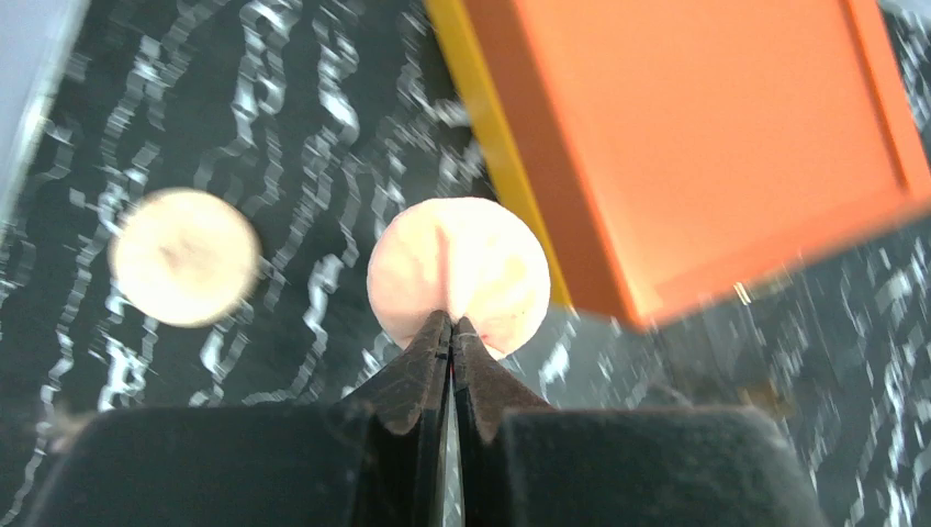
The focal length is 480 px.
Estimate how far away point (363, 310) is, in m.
0.334
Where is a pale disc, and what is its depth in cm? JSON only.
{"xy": [186, 251], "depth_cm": 30.6}
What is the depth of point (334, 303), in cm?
33.1
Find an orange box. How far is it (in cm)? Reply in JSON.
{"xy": [696, 132], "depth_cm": 20.7}
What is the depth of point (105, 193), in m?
0.311
